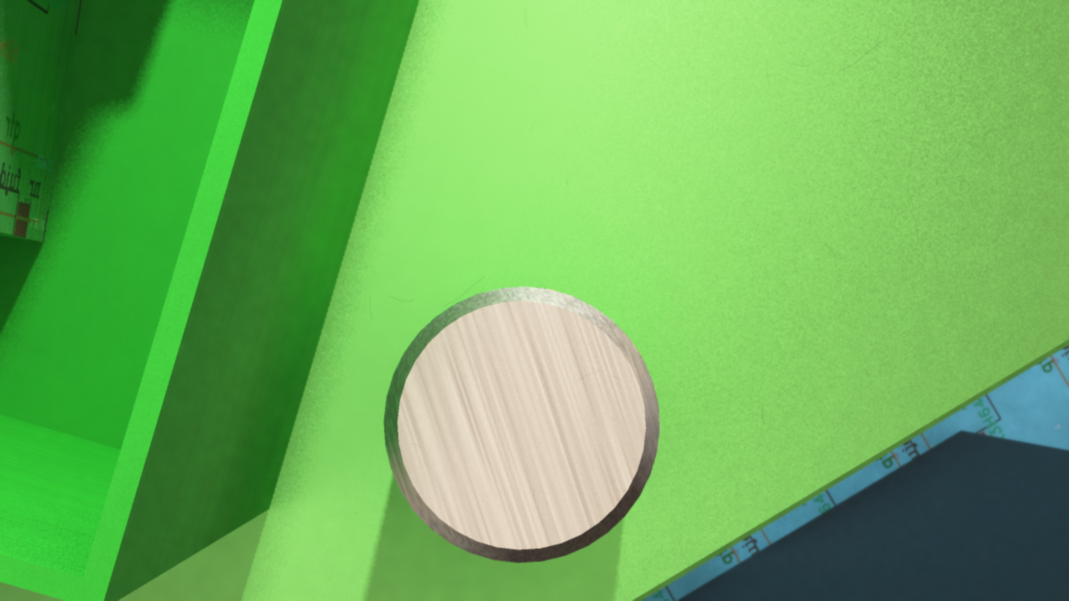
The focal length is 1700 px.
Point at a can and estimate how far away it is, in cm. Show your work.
Position in the image: (521, 424)
Endpoints: (398, 363), (644, 486)
Size in pixels = √((644 - 398)² + (486 - 363)²) = 275 px
Actual size ≈ 7.3 cm
Distance = focal length · actual size / size in pixels = 1700 · 7.3 / 275 = 45.1 cm
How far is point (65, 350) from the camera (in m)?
0.559
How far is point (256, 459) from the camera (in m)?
0.498
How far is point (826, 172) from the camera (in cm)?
56.4
